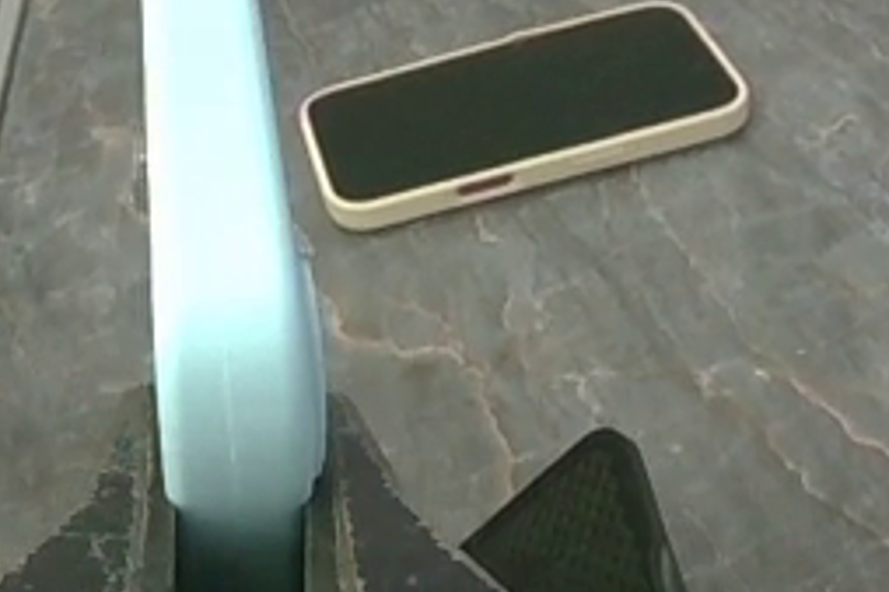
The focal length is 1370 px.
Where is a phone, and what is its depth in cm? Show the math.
Position in the image: (610, 89)
Edges: (312, 167), (725, 58)
Apparent size = sqrt((725 - 312)**2 + (167 - 58)**2) = 427 px
Physical size ~ 15.2 cm
Depth = focal length * physical size / apparent size = 1370 * 15.2 / 427 = 48.8 cm
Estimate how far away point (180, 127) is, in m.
0.123
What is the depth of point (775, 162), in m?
0.458
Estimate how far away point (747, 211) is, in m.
0.444
